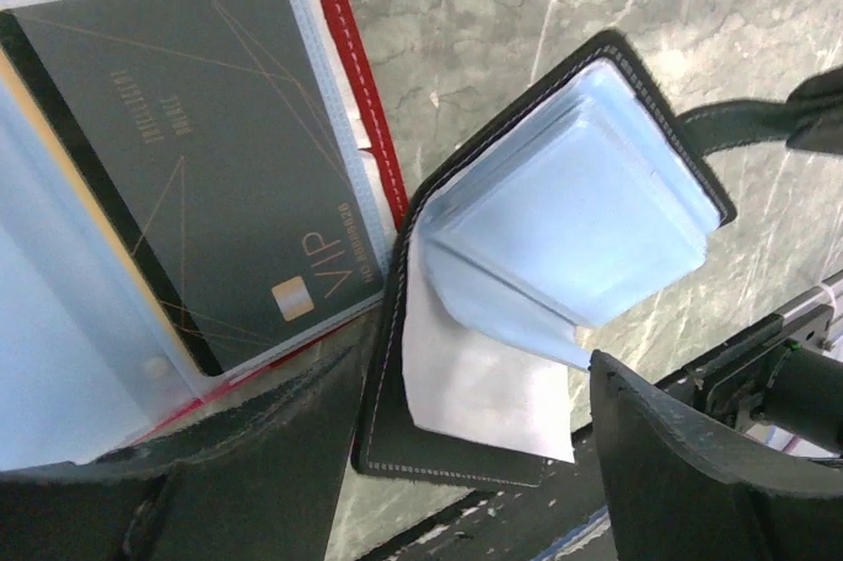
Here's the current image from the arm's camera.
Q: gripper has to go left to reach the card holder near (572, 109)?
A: No.
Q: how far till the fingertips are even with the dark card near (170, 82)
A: About 2.5 cm.
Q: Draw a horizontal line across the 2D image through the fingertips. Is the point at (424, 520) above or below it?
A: Below.
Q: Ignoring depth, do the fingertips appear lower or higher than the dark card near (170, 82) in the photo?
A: Lower.
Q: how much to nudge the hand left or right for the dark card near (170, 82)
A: Left 6.4 cm.
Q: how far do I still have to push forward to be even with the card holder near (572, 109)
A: About 4.6 cm.
